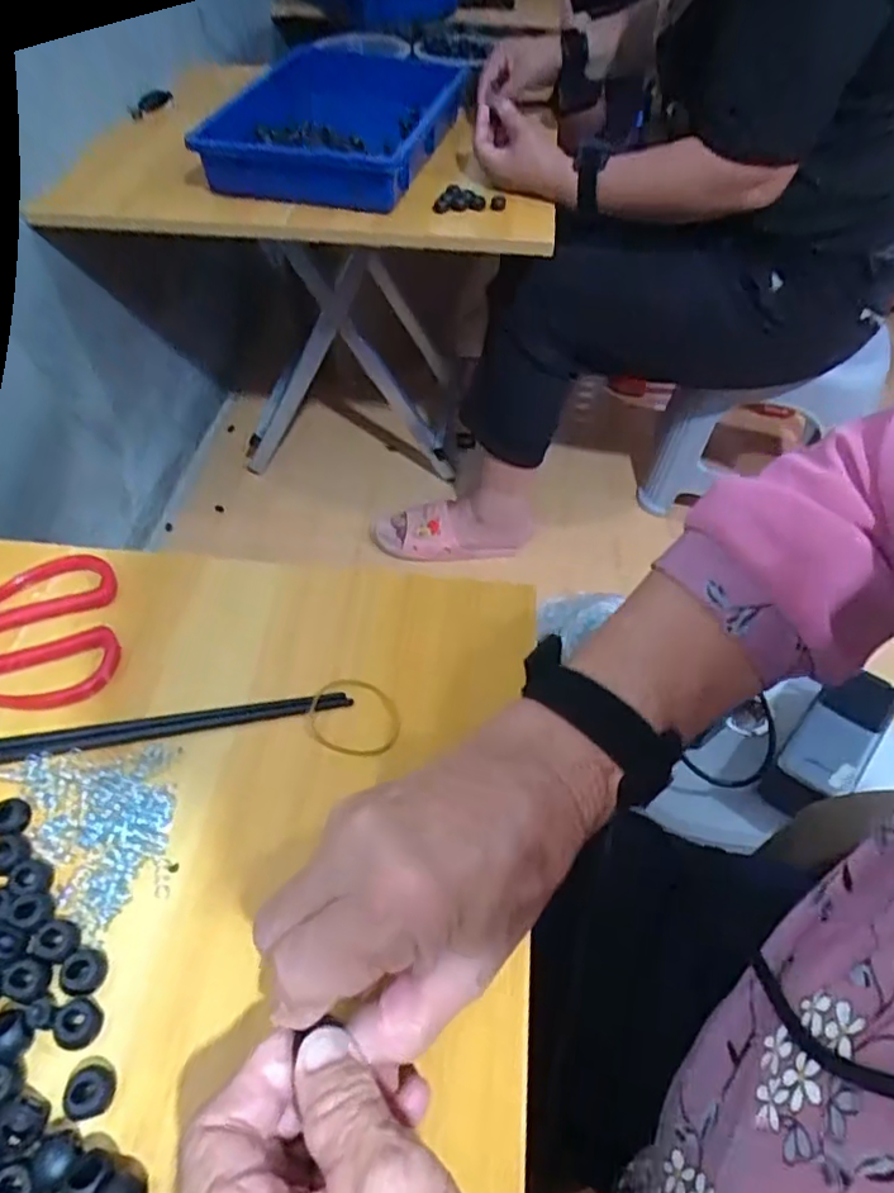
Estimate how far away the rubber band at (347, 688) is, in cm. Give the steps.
Edges: (306, 719), (400, 719)
True span ≈ 5.0 cm
Apparent span = 400 - 306 = 94 px
Focal length ≈ 710 px
Distance from the camera = focal length · true span / apparent span = 710 · 5.0 / 94 = 37.8 cm
